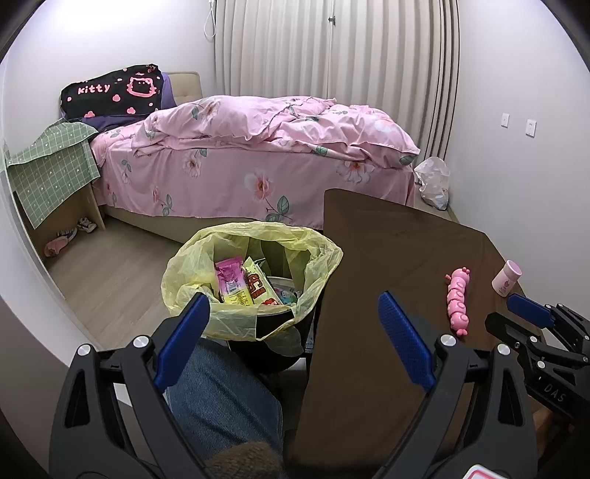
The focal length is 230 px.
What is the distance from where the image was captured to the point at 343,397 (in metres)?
0.184

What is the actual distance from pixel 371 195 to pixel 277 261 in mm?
369

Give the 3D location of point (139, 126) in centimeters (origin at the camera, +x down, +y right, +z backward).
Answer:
(-72.9, -102.2, -112.5)

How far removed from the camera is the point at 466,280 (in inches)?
12.26

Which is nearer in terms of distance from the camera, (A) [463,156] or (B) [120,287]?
(B) [120,287]

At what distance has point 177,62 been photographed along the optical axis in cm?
164.7

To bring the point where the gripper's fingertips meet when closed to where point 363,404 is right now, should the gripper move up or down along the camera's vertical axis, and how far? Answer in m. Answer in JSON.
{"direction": "down", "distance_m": 0.138}

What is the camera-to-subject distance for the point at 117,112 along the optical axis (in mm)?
1159

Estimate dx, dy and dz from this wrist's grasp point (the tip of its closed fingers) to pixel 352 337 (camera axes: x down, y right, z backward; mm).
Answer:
(88, 72, -115)

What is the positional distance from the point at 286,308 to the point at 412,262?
0.821ft

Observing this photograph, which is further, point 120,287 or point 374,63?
point 374,63

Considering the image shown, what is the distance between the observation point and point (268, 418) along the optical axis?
234 millimetres

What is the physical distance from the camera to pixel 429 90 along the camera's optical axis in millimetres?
1626

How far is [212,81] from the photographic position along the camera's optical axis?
2248 millimetres

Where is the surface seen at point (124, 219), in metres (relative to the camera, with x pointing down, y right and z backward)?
(-0.108, -1.104, -1.193)

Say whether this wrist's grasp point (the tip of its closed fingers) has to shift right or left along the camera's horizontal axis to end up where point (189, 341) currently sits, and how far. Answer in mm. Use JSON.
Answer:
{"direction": "left", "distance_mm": 46}

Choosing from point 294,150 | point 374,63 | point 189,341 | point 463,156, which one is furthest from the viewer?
point 374,63

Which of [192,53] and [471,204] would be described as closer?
[471,204]

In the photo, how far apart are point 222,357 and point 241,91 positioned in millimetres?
2770

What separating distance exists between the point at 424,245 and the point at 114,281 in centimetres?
131.7

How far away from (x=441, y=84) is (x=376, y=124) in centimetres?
196.6

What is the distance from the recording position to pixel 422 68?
150.7 cm

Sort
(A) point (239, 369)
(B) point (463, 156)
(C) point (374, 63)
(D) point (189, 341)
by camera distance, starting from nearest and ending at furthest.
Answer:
(D) point (189, 341) → (A) point (239, 369) → (B) point (463, 156) → (C) point (374, 63)

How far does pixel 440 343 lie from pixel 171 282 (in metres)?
0.348

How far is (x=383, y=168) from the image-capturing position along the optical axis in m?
0.597

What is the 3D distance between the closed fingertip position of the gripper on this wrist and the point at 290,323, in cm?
17.1

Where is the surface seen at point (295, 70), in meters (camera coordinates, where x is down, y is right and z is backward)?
(-1.780, 0.028, -1.968)
